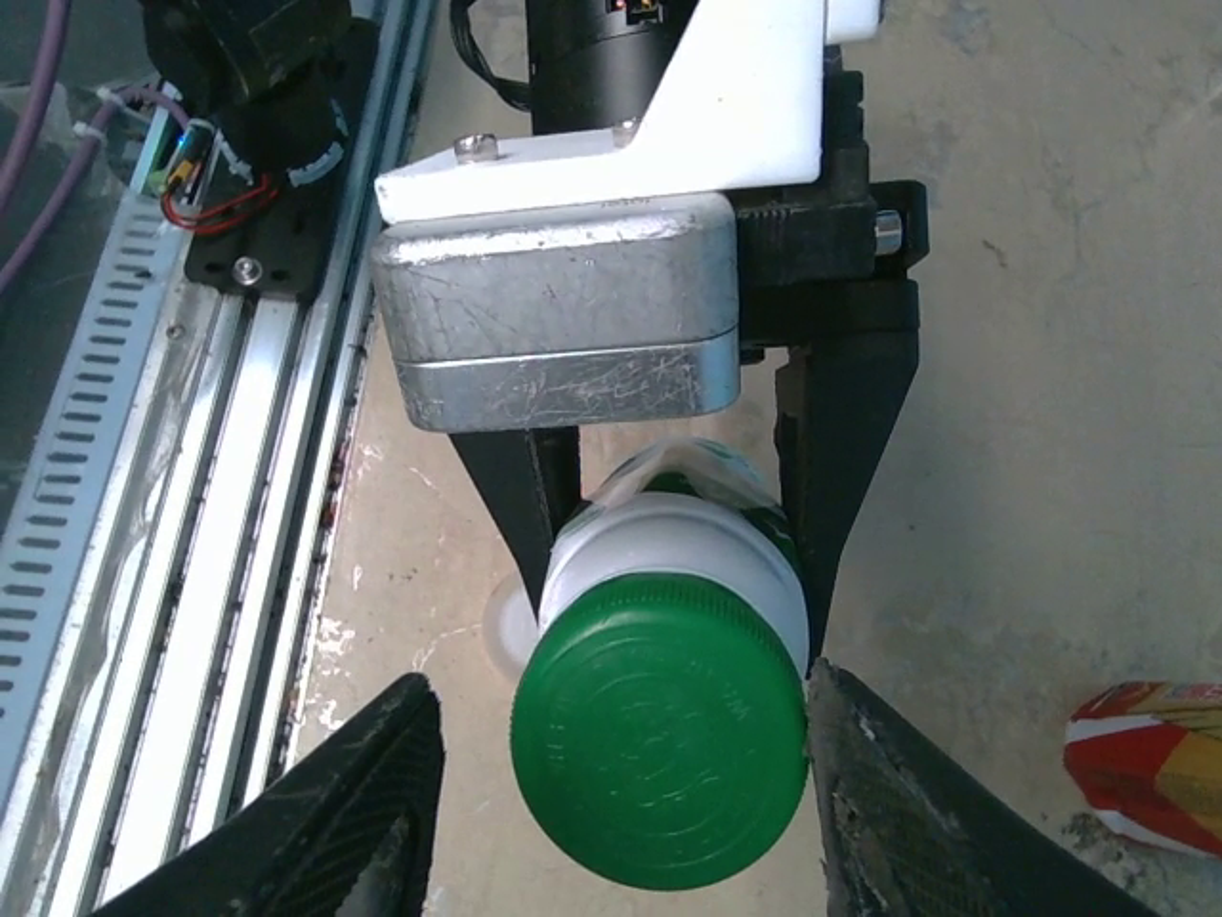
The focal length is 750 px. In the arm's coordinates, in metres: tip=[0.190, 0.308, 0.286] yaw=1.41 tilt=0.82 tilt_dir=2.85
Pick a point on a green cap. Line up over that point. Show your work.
Green cap: at (659, 711)
Where the gripper would land: (622, 709)
Error right in the picture ≈ 0.005 m
Error up in the picture ≈ 0.000 m
Picture right, in the arm's axes = (cos(yaw), sin(yaw)) = (cos(1.41), sin(1.41)) = (0.160, 0.987)
Picture up, in the arm's axes = (-sin(yaw), cos(yaw)) = (-0.987, 0.160)
Move = error right × picture right + error up × picture up = 0.005 × (0.160, 0.987) + 0.000 × (-0.987, 0.160) = (0.001, 0.005) m
New position = tip + move = (0.190, 0.308) + (0.001, 0.005) = (0.191, 0.313) m
Length of the move = √(0.001² + 0.005²) = 0.005 m
Lined up already (within 0.02 m)? 0.005 < 0.02, so yes
